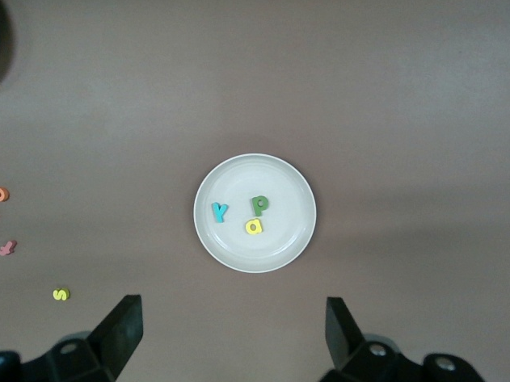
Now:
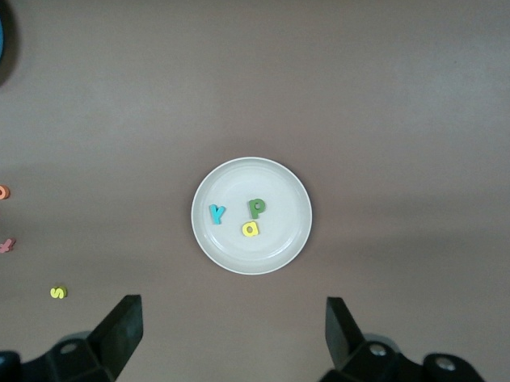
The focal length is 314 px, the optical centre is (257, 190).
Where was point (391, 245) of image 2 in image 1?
[397, 240]
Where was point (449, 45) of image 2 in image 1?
[454, 35]
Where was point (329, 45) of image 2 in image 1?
[330, 37]
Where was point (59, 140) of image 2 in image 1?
[57, 141]
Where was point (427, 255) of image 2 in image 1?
[433, 250]
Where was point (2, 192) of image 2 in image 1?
[1, 194]
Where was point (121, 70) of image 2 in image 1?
[119, 67]
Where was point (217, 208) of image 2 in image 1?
[220, 206]
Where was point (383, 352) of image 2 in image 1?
on the gripper
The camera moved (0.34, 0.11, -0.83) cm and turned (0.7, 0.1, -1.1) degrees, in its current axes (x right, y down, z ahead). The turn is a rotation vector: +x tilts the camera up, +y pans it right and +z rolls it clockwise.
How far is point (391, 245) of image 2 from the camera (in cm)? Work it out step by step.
Same point in image 1: (397, 240)
Lens distortion: small
Without the rotation = (397, 240) rotated by (-0.7, -0.1, 1.1) degrees = (396, 247)
Shift in x = 396 − 391 = 5 px, too small to triangulate
Depth by eye ≈ 53.2 cm
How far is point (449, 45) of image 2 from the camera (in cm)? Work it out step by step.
Same point in image 1: (454, 35)
Lens distortion: small
Without the rotation = (454, 35) rotated by (-0.7, -0.1, 1.1) degrees = (455, 44)
Shift in x = 455 − 449 = 6 px, too small to triangulate
Depth by eye ≈ 48.3 cm
